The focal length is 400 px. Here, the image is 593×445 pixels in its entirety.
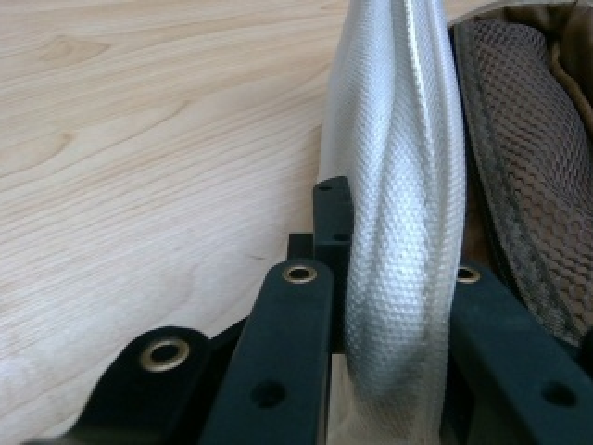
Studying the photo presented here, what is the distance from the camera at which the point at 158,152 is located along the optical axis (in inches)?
8.50

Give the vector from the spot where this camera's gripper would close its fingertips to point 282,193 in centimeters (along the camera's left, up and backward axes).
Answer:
(2.0, 1.1, -11.1)

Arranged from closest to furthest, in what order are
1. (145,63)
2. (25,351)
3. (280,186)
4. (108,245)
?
(25,351) < (108,245) < (280,186) < (145,63)

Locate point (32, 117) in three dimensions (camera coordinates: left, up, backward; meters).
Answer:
(0.132, 0.053, -0.212)

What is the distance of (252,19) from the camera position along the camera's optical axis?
0.301 metres

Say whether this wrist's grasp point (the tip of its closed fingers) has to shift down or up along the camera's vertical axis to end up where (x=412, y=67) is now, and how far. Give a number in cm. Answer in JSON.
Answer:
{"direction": "up", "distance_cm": 3.2}

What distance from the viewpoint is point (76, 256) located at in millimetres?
177

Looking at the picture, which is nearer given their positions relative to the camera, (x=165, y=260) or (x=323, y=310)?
(x=323, y=310)

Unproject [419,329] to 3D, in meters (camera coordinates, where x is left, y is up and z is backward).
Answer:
(-0.023, -0.020, -0.074)

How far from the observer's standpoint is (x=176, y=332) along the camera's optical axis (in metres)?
0.067

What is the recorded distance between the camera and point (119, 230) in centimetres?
18.8

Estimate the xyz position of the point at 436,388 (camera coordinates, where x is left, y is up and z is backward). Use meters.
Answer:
(-0.026, -0.030, -0.072)

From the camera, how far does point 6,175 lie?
0.192 m

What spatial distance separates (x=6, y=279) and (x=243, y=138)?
12.9 centimetres

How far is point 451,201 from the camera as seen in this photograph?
0.262 ft

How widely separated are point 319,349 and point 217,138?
0.619 feet

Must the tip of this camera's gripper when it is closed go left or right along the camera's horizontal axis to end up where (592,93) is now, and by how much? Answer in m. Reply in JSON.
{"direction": "right", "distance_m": 0.154}

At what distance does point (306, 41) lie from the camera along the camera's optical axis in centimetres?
30.0

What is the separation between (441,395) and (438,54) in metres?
0.075

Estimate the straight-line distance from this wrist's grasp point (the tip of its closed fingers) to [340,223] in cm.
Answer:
1.7

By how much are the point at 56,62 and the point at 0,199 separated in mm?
96

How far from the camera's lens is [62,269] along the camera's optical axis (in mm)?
173

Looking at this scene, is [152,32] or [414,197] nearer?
[414,197]

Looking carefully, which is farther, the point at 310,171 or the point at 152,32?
the point at 152,32

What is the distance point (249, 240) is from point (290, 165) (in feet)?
0.180

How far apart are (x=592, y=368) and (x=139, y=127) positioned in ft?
0.728

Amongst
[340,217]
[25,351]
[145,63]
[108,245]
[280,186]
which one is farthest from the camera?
[145,63]
